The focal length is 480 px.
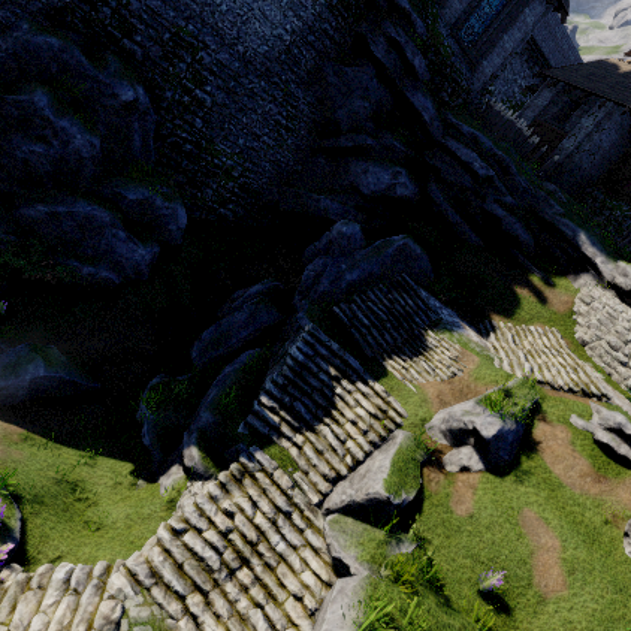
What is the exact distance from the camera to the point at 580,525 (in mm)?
12017

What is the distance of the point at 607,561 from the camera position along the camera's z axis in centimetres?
1134

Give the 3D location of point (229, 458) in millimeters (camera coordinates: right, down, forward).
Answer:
(-2081, 3490, 12387)

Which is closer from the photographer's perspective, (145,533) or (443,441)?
(145,533)

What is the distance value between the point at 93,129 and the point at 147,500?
11568 millimetres

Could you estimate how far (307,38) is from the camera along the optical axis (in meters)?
19.3

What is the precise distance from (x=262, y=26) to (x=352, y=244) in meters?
9.54

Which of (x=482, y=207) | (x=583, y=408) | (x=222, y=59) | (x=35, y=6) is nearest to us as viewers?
(x=583, y=408)

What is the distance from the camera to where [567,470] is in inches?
523

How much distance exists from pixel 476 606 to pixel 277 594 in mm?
4220

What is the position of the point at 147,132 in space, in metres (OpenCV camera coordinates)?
(-6.36, -7.04, 18.22)

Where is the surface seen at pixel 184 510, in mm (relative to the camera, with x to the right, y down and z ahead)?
(-2773, 4158, 10926)

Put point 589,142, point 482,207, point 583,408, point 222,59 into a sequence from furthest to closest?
point 589,142
point 482,207
point 222,59
point 583,408

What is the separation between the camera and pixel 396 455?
1248cm

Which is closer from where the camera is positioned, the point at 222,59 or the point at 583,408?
the point at 583,408

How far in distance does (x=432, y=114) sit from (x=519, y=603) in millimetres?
18759

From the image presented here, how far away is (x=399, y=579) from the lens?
10402 millimetres

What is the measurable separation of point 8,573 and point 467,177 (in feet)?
67.1

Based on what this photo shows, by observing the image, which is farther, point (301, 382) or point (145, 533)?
point (301, 382)

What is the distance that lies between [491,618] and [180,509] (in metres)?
7.25

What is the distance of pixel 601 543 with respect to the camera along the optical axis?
38.4 feet

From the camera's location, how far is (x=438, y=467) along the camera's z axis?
519 inches

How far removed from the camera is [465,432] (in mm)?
13328
